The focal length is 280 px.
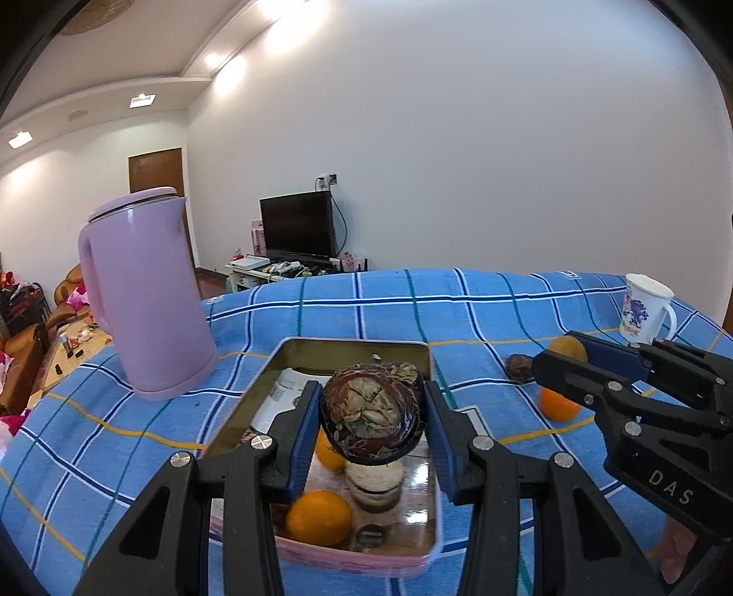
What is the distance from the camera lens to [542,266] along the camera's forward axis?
1.163 meters

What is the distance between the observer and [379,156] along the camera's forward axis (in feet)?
4.823

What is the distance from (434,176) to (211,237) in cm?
304.9

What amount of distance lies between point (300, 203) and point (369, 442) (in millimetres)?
1943

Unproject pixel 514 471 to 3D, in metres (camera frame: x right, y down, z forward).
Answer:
(0.040, 0.043, 0.061)

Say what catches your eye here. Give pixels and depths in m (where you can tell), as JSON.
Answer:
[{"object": "pink kettle", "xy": [146, 298], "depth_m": 0.223}, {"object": "tin tray", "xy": [414, 361]}]

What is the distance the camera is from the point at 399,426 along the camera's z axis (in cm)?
9.5

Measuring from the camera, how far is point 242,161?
2.272 metres

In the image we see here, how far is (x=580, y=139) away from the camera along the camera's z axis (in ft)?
2.635

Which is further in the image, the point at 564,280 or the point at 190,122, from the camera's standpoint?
the point at 190,122

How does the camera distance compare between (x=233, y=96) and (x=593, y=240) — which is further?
(x=233, y=96)

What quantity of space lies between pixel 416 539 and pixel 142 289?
32.1cm

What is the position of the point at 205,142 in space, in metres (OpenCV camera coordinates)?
(-2.081, -2.206, 2.627)

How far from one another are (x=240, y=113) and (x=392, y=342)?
3026mm

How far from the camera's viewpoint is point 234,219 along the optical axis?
267.0cm

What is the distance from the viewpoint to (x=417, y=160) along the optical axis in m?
1.349

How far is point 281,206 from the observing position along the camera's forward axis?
1.908m

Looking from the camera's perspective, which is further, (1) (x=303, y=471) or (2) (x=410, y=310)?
(2) (x=410, y=310)
